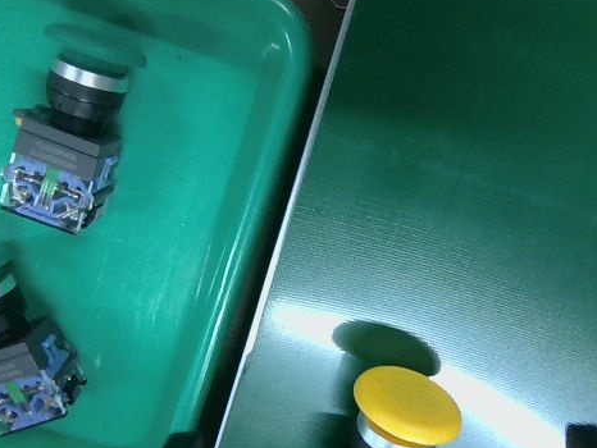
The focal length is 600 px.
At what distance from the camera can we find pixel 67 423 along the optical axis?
0.991ft

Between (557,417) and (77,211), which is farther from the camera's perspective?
(77,211)

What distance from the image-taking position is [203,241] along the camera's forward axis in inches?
10.95

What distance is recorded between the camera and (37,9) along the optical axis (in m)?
0.256

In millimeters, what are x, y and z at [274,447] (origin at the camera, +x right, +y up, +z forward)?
(-9, -85, 227)

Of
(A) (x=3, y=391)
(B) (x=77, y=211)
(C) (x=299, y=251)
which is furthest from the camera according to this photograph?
(A) (x=3, y=391)

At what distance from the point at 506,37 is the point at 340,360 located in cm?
12.5

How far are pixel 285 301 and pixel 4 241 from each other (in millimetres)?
148

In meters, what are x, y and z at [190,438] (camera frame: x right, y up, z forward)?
(-0.025, -0.050, 0.141)

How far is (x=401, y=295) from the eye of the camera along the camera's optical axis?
0.694ft

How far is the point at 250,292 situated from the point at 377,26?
13.4cm

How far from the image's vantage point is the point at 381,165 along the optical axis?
0.201m

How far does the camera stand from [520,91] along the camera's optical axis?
0.633ft

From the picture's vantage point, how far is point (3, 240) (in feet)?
0.924

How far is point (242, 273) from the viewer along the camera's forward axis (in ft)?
0.846

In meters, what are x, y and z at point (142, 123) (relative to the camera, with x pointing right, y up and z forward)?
(-0.068, 0.044, 0.266)

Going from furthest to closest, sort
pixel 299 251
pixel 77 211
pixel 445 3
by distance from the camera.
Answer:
pixel 77 211 → pixel 299 251 → pixel 445 3

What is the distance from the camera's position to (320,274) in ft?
0.691

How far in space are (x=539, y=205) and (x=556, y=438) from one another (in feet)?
0.302

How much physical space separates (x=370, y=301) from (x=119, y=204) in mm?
129

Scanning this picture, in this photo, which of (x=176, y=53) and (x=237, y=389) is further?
(x=176, y=53)

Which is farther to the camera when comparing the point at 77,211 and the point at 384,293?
the point at 77,211

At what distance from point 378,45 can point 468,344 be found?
111 millimetres
